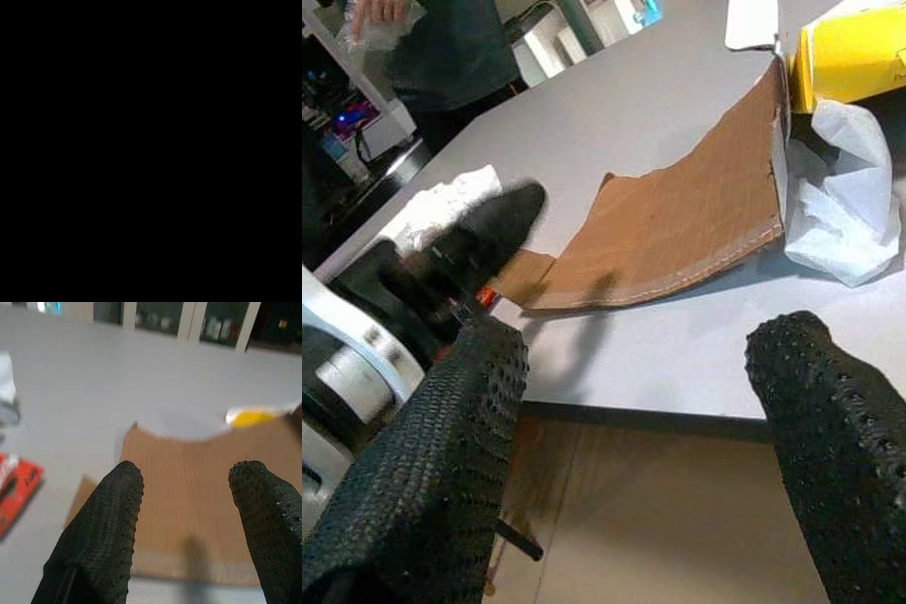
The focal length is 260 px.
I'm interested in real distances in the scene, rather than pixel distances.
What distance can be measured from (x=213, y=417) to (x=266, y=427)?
0.07 metres

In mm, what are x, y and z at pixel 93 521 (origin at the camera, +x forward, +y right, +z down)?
(66, -15, 17)

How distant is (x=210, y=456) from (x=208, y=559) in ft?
0.32

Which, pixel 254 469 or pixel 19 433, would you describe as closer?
pixel 254 469

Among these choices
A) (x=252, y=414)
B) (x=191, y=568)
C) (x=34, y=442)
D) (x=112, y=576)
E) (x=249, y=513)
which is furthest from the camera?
(x=252, y=414)

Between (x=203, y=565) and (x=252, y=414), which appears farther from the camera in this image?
(x=252, y=414)

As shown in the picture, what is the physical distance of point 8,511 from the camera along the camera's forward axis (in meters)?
0.15

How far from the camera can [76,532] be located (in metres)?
0.07

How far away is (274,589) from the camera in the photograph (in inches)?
2.58

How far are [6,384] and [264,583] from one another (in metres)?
0.24

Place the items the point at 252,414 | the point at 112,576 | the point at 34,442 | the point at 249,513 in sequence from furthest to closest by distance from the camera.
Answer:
the point at 252,414
the point at 34,442
the point at 249,513
the point at 112,576

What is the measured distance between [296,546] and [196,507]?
0.385 ft

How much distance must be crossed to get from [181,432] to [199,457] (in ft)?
0.16

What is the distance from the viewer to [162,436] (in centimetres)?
24.7

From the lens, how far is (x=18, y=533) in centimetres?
14.7

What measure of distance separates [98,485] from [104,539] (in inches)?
0.91

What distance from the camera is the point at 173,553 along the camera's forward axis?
5.74 inches

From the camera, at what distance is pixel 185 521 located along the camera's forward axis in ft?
0.54

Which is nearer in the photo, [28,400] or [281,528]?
[281,528]

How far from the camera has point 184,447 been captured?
0.750 ft

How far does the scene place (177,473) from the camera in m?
0.20

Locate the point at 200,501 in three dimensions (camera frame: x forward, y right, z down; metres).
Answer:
(0.179, 0.035, 0.034)

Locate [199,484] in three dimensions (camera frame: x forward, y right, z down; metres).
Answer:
(0.193, 0.037, 0.024)
